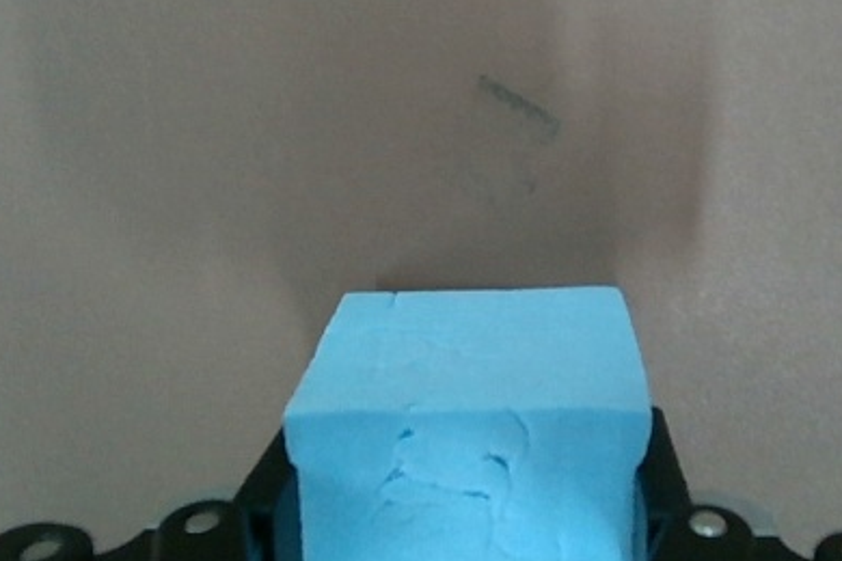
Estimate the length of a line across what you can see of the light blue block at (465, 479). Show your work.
Physical size ≈ 5.1 cm
Edges: (301, 479), (633, 479)
Apparent size = 633 − 301 = 332 px
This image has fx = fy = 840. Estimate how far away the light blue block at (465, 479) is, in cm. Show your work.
Distance = focal length × physical size ÷ apparent size = 840 × 5.1 ÷ 332 = 12.9 cm
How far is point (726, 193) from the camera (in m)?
0.179
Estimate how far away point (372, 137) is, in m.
0.182
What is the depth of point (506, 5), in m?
0.174
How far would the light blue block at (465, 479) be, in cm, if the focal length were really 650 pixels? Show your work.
Distance = focal length × physical size ÷ apparent size = 650 × 5.1 ÷ 332 = 10.0 cm
